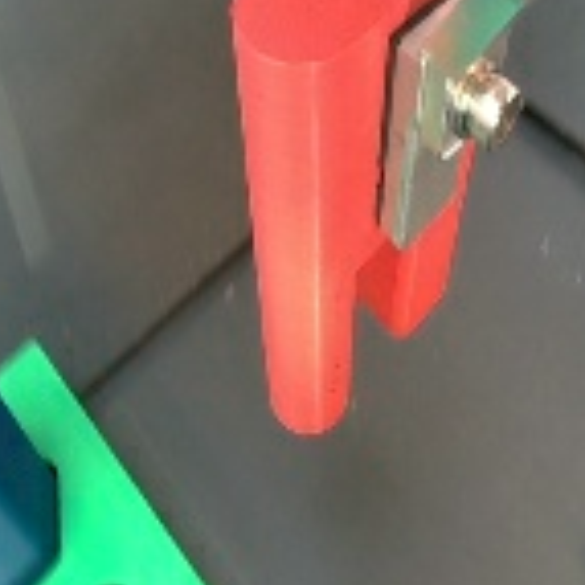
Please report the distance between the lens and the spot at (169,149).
Depth: 12.4 in.
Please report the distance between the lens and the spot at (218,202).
Depth: 12.9 in.
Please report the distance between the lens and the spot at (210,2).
Depth: 12.6 in.
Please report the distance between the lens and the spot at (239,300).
Depth: 13.0 in.
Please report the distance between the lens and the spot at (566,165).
Depth: 13.9 in.
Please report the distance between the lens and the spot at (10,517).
Depth: 7.8 in.
